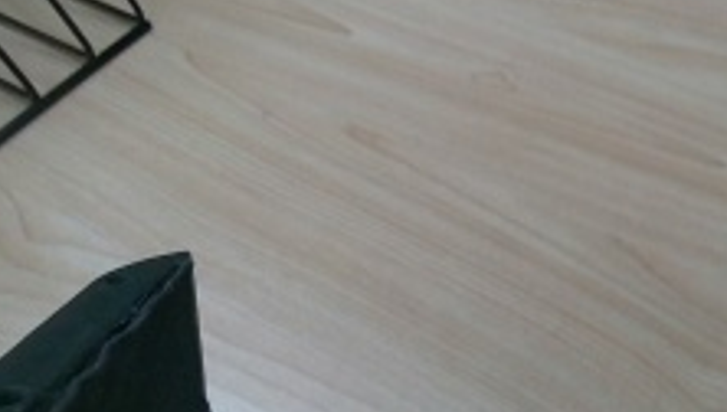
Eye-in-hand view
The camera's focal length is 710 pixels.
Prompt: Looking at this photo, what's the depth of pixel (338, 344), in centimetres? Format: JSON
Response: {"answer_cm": 23.5}

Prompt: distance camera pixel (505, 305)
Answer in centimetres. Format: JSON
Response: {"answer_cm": 23.9}

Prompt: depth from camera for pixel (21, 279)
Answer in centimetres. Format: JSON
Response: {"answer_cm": 26.2}

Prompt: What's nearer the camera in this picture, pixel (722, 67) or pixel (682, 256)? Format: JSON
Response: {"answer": "pixel (682, 256)"}

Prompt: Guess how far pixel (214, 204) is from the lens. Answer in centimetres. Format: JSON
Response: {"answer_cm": 27.8}

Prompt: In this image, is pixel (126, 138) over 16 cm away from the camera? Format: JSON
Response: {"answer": true}

